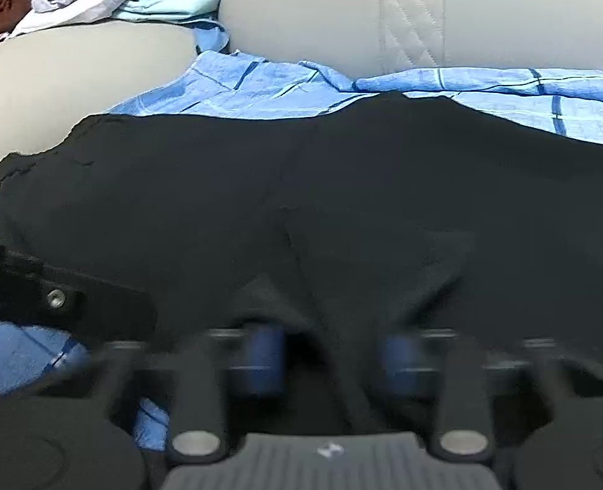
Of the spot at (440, 185) and the spot at (373, 357), which is a longer way from the camera? spot at (440, 185)
how much behind the spot at (437, 85) is the spot at (336, 74)
Report lengths in meters. Just the number. 0.109
Could you check which is nearer to the camera, the spot at (469, 365) or the spot at (348, 179)? spot at (469, 365)
distance from camera to the spot at (207, 371)? Report lengths in meters. Just the number. 0.082
How far off is the spot at (336, 74) from the spot at (469, 365)? Report lengths in meters. Just the number. 0.546
how far apart the spot at (440, 185) and the spot at (437, 85)
Report lengths in meters. Just the number. 0.300
